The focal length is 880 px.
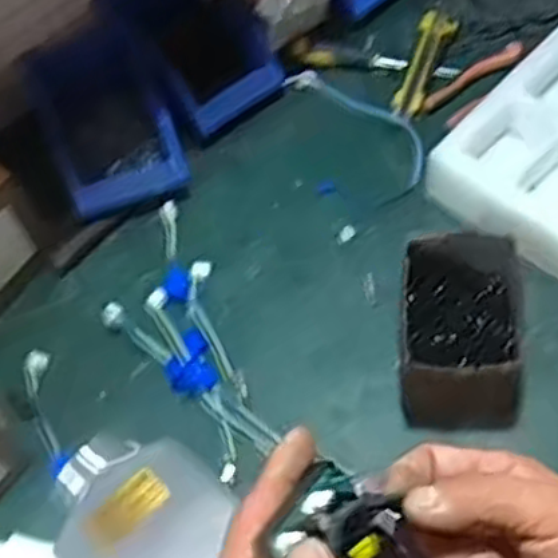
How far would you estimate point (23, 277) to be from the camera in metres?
0.87

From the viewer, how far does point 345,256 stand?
89.6cm

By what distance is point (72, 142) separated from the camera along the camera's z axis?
966 mm

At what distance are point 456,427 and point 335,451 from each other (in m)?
0.11

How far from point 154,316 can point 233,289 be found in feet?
0.27

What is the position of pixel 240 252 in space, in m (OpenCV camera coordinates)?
(-0.038, -0.026, 0.904)

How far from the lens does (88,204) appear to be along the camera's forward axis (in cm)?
88.9

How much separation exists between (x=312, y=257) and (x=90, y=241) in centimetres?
22.1

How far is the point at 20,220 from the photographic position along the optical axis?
33.86 inches

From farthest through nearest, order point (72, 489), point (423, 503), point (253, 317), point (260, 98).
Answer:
point (260, 98) → point (253, 317) → point (72, 489) → point (423, 503)

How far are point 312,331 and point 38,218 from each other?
0.934 feet

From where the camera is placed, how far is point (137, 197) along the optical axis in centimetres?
89.8

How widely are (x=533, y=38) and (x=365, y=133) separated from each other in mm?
225

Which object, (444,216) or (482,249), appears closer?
(482,249)

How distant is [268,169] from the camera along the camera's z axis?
0.95 metres

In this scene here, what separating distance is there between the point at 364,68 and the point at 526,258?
0.973 ft

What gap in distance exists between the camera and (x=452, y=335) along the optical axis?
78.5 centimetres

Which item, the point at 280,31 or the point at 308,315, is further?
the point at 280,31

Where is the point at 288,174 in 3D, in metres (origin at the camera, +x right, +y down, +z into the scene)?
(0.011, -0.109, 0.947)

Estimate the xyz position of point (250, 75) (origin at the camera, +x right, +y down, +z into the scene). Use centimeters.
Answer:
(-2.8, -21.1, 94.9)

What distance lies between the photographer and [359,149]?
0.94m

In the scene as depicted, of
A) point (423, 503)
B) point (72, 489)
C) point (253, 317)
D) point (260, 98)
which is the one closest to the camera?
point (423, 503)

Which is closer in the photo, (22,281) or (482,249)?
(482,249)
